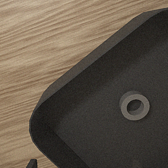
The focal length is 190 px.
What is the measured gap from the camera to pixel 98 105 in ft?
1.185

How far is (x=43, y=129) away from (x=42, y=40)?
15.9 cm

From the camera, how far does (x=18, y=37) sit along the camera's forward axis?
32.4 cm

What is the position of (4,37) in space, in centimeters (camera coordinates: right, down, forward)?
(-13.4, -7.8, 32.4)

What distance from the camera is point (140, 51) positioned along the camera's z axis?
0.331m

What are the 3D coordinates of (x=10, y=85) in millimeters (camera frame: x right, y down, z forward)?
(-135, 3, 350)

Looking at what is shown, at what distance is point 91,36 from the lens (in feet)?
1.067

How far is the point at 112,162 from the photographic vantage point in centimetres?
40.1

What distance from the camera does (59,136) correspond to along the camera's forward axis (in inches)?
14.98

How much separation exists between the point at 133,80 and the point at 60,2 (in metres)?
0.183

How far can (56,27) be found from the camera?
0.320 m

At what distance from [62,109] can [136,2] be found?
22.8cm

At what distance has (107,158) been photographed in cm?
39.9

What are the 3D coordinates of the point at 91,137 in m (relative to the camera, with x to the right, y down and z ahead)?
(0.016, 0.108, 0.382)

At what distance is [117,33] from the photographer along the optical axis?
0.297 m
